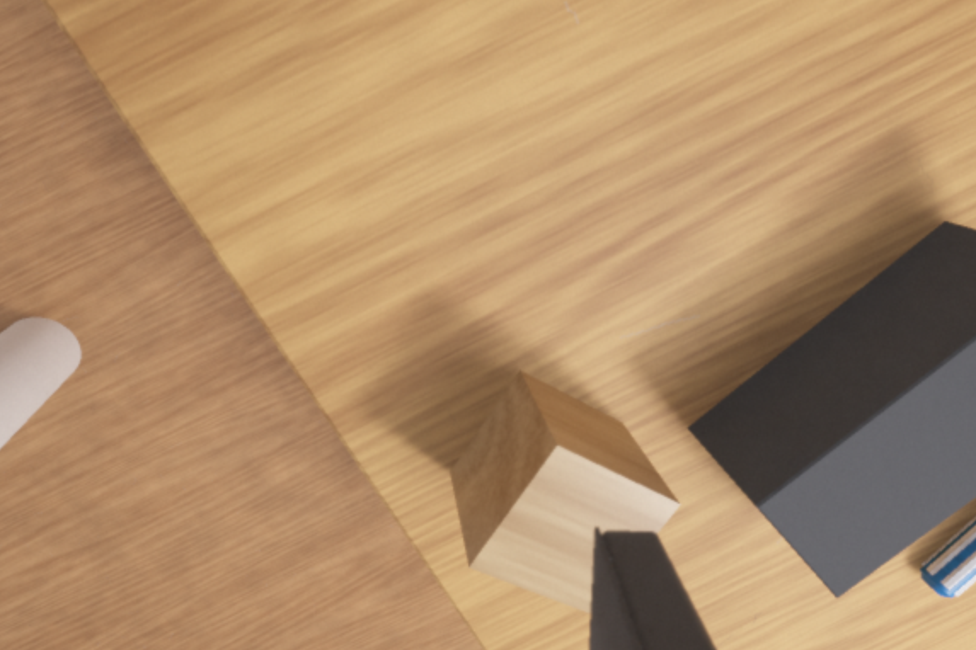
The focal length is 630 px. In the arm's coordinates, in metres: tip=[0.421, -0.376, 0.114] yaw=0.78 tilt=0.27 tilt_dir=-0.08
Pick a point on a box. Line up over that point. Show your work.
Box: at (884, 407)
Spot straight below the gripper: (330, 303)
Gap right in the image ≈ 0.173 m
Gap up in the image ≈ -0.025 m
Image right, in the arm's axes = (cos(yaw), sin(yaw)) = (cos(0.78), sin(0.78)) = (0.711, 0.703)
Image up, in the arm's axes = (-sin(yaw), cos(yaw)) = (-0.703, 0.711)
Move = gap right · image right + gap up · image up = 0.173 · (0.711, 0.703) + (-0.025) · (-0.703, 0.711) = (0.141, 0.104) m
Goal = tip + move = (0.421, -0.376) + (0.141, 0.104) = (0.562, -0.272) m
Distance to move = √(0.141² + 0.104²) = 0.175 m
Lined up to begin with (within 0.02 m)? 0.175 ≥ 0.02, so no
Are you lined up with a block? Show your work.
Block: at (552, 490)
Spot straight below the gripper: (330, 303)
Gap right in the image ≈ 0.065 m
Gap up in the image ≈ -0.045 m
Image right, in the arm's axes = (cos(yaw), sin(yaw)) = (cos(0.78), sin(0.78)) = (0.711, 0.703)
Image up, in the arm's axes = (-sin(yaw), cos(yaw)) = (-0.703, 0.711)
Move = gap right · image right + gap up · image up = 0.065 · (0.711, 0.703) + (-0.045) · (-0.703, 0.711) = (0.078, 0.014) m
Goal = tip + move = (0.421, -0.376) + (0.078, 0.014) = (0.499, -0.362) m
Distance to move = √(0.078² + 0.014²) = 0.079 m
Lined up (within 0.02 m)? 0.079 ≥ 0.02, so no
